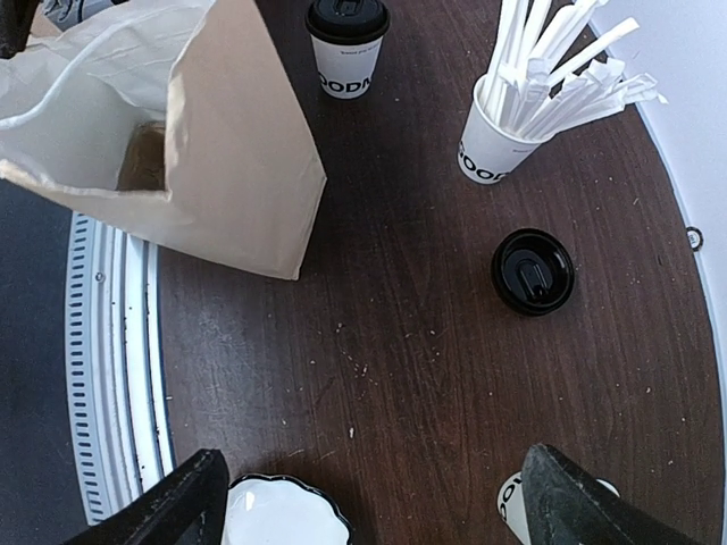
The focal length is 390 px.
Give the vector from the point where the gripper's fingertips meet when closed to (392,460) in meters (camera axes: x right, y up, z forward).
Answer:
(0.020, -0.127, 0.245)

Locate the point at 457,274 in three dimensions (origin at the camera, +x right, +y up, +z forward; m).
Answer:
(0.090, -0.004, 0.390)

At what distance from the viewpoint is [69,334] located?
0.336m

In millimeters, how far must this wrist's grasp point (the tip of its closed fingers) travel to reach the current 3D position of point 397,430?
272

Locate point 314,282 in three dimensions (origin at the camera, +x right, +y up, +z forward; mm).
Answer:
(-54, -12, 377)

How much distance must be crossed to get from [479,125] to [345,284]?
0.659ft

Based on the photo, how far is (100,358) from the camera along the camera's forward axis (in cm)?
33.5

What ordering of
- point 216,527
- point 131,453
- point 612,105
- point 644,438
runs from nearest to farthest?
point 216,527 → point 612,105 → point 131,453 → point 644,438

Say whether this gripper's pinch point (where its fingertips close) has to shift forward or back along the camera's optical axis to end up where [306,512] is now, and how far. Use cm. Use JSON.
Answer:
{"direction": "forward", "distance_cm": 19.9}

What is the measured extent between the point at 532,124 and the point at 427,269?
17.7 centimetres

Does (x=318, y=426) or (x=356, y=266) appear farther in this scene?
(x=356, y=266)

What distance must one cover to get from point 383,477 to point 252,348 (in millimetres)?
177

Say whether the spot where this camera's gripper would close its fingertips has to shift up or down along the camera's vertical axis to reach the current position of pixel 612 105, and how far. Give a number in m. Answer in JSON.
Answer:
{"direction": "up", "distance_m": 0.169}

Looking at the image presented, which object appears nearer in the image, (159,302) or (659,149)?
(159,302)

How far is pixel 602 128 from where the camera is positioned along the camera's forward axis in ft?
1.532

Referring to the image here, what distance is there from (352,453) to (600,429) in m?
0.277

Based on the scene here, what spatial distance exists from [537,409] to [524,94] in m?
0.302

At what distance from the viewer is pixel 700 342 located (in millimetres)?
393

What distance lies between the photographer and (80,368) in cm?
32.8

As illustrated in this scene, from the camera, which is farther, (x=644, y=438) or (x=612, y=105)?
(x=644, y=438)

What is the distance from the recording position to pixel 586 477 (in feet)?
0.228

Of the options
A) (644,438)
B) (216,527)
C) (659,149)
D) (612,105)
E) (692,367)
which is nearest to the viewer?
(216,527)

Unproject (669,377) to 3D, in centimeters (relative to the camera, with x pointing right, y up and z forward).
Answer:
(38.5, -13.8, 37.7)

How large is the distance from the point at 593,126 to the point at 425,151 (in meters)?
0.272

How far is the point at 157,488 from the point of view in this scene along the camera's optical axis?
0.067m

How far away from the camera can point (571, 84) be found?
8.19 inches

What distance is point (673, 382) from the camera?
1.231 feet
